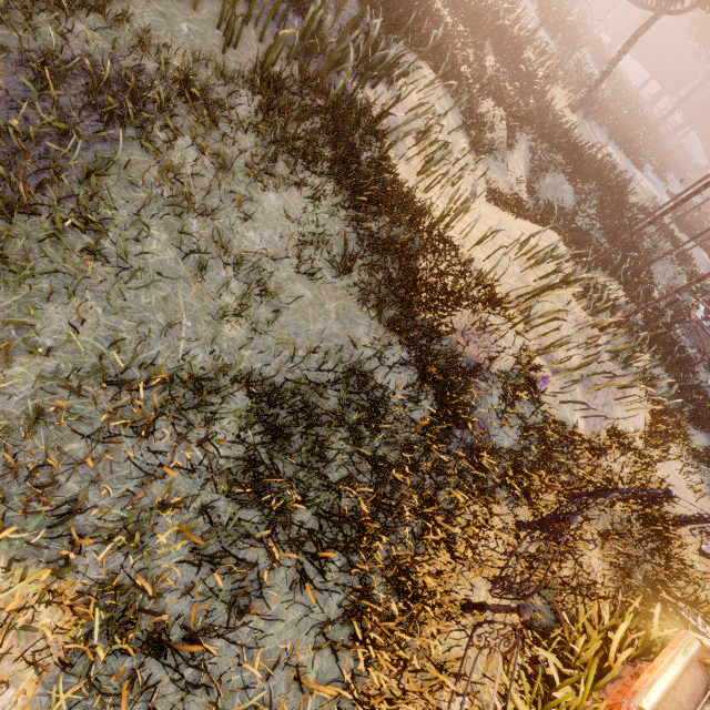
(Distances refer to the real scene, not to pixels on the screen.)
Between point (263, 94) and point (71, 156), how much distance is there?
345 cm

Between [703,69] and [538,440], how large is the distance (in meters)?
115

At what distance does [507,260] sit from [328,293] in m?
6.51

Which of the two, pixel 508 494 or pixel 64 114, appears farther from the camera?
pixel 508 494

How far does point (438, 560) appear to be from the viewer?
5.55 metres

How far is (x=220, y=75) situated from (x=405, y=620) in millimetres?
8418

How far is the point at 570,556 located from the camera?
735 centimetres

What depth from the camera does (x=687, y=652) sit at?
5.01 meters

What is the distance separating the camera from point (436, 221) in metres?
8.45

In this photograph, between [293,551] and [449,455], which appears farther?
[449,455]

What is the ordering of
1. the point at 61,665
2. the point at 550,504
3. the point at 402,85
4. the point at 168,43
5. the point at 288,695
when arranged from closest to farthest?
the point at 61,665
the point at 288,695
the point at 168,43
the point at 550,504
the point at 402,85

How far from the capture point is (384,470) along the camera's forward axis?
16.5ft

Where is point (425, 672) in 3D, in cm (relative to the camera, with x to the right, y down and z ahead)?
(94, 425, 475)

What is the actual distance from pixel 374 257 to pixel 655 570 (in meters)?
9.16

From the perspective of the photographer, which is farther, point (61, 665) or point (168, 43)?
point (168, 43)

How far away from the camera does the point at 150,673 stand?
2.67m

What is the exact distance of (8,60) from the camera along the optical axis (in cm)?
386

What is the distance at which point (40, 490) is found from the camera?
8.47 feet

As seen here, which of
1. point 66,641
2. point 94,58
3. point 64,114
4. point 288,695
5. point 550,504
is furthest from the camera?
point 550,504

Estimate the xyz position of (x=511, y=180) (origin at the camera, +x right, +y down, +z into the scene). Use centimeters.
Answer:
(673, -749, 1521)

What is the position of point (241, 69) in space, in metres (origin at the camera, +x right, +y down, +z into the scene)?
(-2.01, -5.05, 6.27)

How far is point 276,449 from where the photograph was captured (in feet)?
13.4

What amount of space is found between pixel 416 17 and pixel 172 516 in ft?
56.2
